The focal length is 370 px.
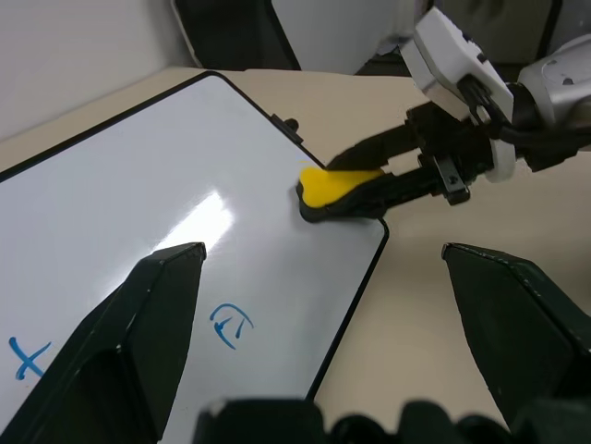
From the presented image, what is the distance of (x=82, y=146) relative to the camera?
0.714ft

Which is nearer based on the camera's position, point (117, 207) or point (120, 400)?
point (120, 400)

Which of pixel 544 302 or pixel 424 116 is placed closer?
pixel 544 302

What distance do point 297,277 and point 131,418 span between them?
18.4 cm

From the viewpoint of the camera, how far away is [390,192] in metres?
0.242

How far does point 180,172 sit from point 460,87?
0.172 meters

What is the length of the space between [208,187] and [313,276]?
0.094 m

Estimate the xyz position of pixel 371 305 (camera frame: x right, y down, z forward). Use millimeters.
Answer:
(55, 59, 264)

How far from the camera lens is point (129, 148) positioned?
0.761 feet

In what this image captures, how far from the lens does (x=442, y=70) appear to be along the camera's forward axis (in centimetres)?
16.5

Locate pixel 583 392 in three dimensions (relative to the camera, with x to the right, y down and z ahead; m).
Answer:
(0.047, 0.027, 0.058)

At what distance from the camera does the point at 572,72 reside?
0.200 m

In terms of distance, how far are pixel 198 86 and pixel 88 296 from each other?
0.181 meters

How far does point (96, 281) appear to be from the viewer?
185 mm

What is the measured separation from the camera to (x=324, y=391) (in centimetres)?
21.8

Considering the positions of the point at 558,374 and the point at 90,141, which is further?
the point at 90,141

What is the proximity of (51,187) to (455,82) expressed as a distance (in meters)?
0.215

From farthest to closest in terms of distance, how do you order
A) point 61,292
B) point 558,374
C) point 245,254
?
point 245,254
point 61,292
point 558,374

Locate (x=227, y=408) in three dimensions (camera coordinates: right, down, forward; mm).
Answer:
(-9, 25, 49)

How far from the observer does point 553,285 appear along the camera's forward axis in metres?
0.069

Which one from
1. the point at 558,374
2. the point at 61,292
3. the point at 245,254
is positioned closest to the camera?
the point at 558,374

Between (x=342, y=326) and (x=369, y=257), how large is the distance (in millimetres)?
63

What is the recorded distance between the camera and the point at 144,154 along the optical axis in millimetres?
235
